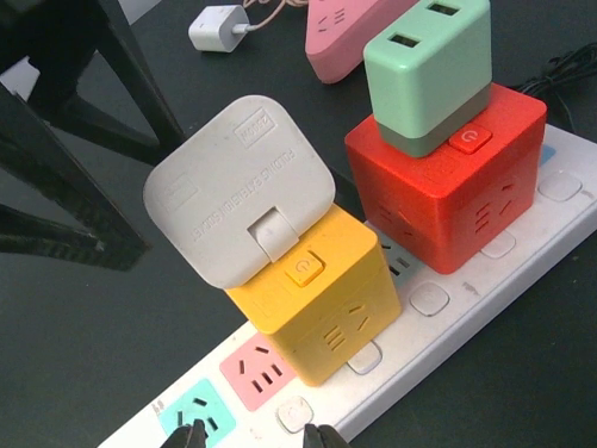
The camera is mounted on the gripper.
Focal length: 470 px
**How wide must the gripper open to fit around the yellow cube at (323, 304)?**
About 2 inches, judging by the image.

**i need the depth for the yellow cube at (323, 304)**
Close to 7 inches.

